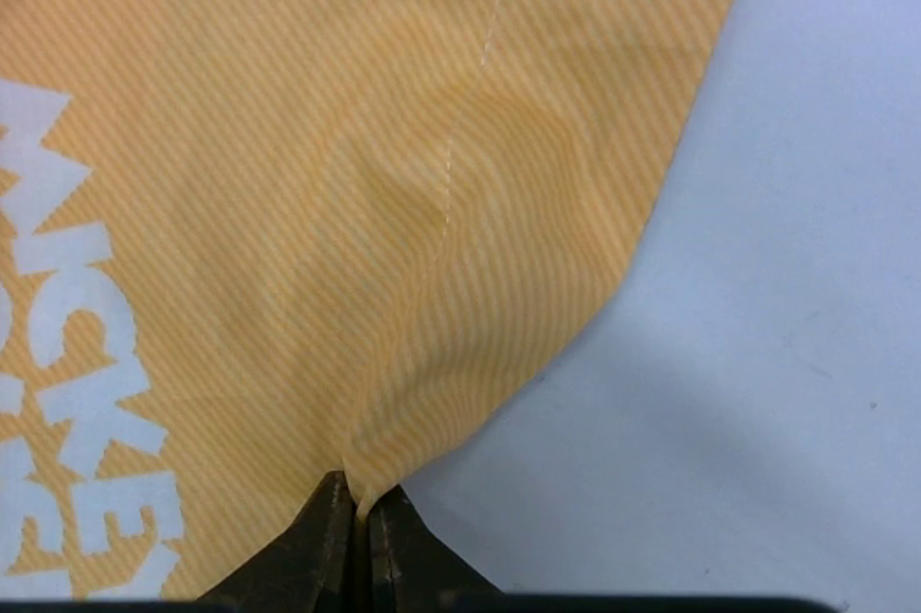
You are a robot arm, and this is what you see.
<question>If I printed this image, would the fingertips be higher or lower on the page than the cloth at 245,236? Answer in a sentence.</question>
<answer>In the image, the fingertips appear lower than the cloth at 245,236.</answer>
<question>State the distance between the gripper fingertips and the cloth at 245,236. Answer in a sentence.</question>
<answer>The cloth at 245,236 is located 5.8 cm from the end effector's fingertips.</answer>
